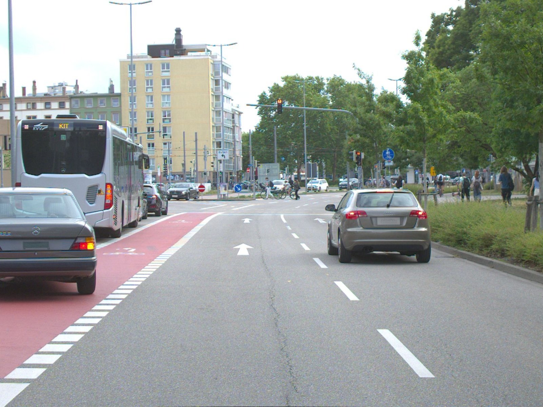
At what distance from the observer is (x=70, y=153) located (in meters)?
29.8

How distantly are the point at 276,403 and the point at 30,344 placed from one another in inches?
142

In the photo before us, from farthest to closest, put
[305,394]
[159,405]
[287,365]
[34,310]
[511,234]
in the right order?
[511,234] → [34,310] → [287,365] → [305,394] → [159,405]

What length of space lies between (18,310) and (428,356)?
5567mm

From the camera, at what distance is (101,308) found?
13.8 meters

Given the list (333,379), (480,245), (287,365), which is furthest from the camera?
(480,245)

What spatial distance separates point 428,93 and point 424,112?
1.42 meters

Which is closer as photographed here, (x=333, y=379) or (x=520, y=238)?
(x=333, y=379)

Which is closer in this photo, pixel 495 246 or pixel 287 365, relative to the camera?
pixel 287 365

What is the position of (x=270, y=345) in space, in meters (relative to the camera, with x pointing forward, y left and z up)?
(10.97, 0.01, -1.33)

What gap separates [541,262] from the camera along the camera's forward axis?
1990cm

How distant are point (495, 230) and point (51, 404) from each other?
16.5m

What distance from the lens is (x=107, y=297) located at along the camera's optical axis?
15.3 m

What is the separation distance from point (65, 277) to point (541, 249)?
27.4 feet

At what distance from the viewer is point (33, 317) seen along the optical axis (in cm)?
1295

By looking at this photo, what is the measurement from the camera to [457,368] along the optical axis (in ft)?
31.5

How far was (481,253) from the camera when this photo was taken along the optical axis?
76.4 feet

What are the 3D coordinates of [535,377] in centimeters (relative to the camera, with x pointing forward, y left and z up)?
(913, -206, -135)

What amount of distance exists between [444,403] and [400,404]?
0.30m

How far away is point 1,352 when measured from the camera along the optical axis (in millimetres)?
10350

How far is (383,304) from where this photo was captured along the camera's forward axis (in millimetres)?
14697

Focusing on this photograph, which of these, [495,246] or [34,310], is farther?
[495,246]

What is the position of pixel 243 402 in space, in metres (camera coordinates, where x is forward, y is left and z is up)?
(8.06, 0.20, -1.37)
